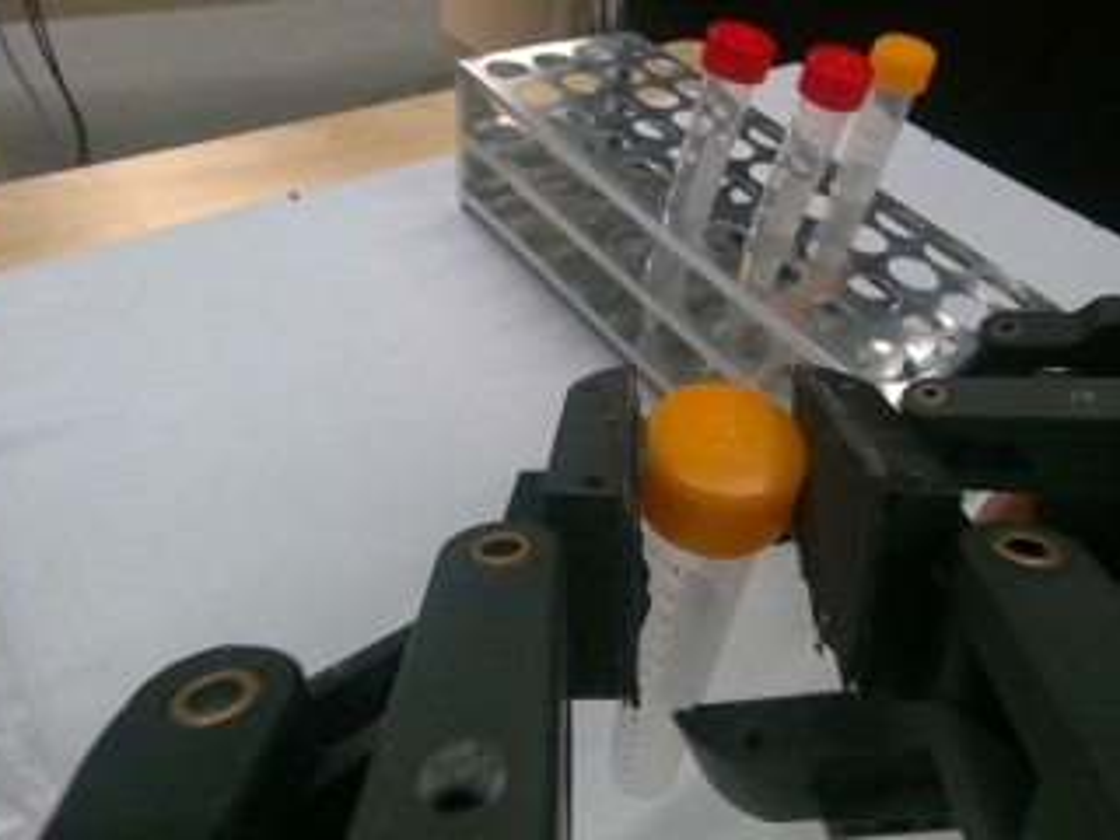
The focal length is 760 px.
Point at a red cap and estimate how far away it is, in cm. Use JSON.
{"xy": [736, 57], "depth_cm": 22.6}
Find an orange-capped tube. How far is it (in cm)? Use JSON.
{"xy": [726, 449], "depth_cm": 10.4}
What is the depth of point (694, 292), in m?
0.28
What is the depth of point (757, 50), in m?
0.23
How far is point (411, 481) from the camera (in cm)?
26.3
